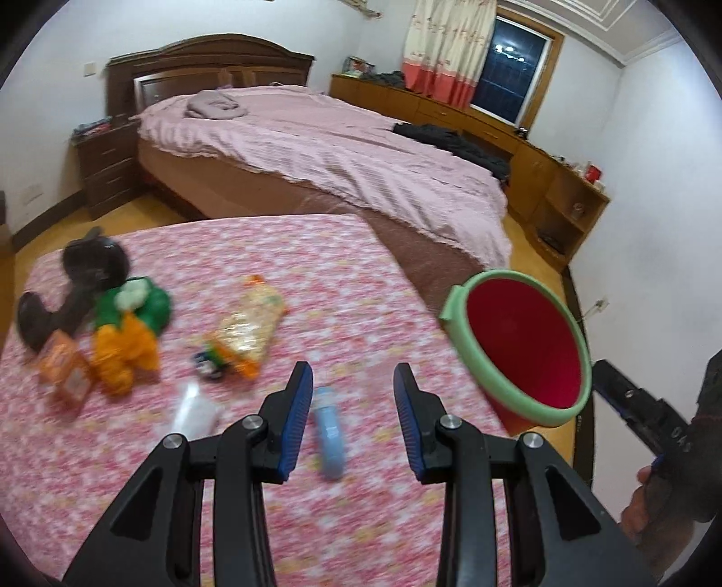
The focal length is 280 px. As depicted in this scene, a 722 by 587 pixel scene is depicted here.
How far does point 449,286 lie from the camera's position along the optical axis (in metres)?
0.711

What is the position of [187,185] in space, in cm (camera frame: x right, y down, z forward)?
(-77.8, -51.4, 101.3)

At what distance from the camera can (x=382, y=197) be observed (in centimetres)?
72.5

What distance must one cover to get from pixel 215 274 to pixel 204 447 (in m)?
0.255

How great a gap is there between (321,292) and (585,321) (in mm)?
1735

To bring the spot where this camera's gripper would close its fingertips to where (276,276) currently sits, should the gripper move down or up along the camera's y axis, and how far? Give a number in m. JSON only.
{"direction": "up", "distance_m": 0.060}

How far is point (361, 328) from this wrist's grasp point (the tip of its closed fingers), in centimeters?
15.1

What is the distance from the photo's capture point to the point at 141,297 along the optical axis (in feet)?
0.643

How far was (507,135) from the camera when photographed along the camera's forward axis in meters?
2.149

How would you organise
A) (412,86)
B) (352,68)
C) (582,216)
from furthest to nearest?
(352,68)
(412,86)
(582,216)

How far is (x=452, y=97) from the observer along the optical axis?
2326mm

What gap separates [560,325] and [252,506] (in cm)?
48.0

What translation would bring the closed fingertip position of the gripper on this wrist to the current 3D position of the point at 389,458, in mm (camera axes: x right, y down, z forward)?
(25, 93, 64)

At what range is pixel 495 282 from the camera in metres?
0.390

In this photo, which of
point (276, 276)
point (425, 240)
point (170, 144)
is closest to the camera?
point (276, 276)

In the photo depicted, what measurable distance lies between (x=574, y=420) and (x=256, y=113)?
2.310m

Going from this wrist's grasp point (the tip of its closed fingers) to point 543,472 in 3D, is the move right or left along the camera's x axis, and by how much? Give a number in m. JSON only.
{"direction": "right", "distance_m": 0.051}

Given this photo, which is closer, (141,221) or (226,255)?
(226,255)

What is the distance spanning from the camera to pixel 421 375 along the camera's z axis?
256 mm

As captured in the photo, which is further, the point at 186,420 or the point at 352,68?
the point at 352,68

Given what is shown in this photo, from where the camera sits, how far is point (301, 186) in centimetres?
76.8

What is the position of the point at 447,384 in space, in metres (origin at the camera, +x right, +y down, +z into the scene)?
(0.088, 0.084, 0.253)

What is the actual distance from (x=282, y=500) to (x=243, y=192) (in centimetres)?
95.0

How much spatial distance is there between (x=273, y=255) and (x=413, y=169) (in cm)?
76.2

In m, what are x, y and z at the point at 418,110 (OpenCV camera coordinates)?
(0.656, -2.018, 2.438)

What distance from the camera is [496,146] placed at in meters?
2.266

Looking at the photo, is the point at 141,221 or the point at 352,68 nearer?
the point at 141,221
